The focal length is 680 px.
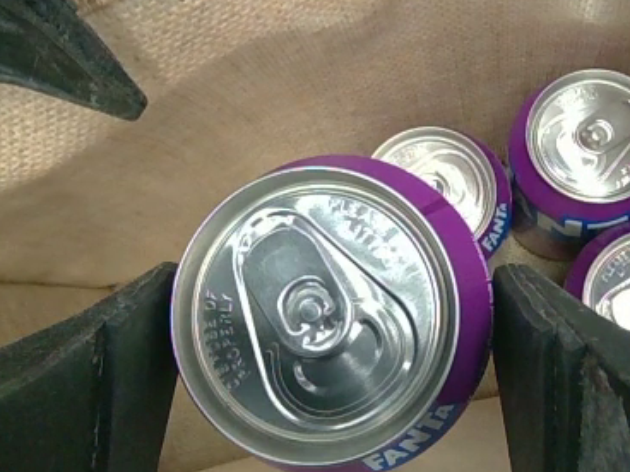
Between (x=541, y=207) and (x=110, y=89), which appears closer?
(x=110, y=89)

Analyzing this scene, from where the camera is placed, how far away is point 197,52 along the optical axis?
0.667 ft

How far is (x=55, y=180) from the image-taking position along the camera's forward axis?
0.226 m

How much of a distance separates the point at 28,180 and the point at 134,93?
69 millimetres

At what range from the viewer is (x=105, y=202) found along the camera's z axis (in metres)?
0.264

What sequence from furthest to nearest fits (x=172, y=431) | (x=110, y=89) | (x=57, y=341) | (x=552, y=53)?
(x=172, y=431), (x=552, y=53), (x=110, y=89), (x=57, y=341)

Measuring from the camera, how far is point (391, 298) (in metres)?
0.123

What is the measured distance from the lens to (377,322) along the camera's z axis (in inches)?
4.82

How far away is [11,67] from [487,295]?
11.9cm

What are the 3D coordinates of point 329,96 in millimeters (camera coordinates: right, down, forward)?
(6, -55, 265)

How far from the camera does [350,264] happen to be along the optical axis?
12.4 centimetres

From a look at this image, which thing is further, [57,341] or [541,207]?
[541,207]

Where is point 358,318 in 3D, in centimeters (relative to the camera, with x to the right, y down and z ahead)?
(0.8, 1.5, 12.3)

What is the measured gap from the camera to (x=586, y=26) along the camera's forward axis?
236 millimetres

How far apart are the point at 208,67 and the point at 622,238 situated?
158mm

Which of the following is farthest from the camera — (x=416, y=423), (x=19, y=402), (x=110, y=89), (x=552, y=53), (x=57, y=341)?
(x=552, y=53)

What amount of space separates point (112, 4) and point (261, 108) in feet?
0.285

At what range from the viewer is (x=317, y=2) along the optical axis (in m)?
0.207

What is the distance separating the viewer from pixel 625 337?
9.6cm

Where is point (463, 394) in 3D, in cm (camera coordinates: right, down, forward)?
(2.8, 2.9, 12.4)

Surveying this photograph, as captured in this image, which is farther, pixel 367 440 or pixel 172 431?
pixel 172 431

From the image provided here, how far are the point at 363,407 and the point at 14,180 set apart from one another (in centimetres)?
14.5

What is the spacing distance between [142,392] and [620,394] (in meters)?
0.074
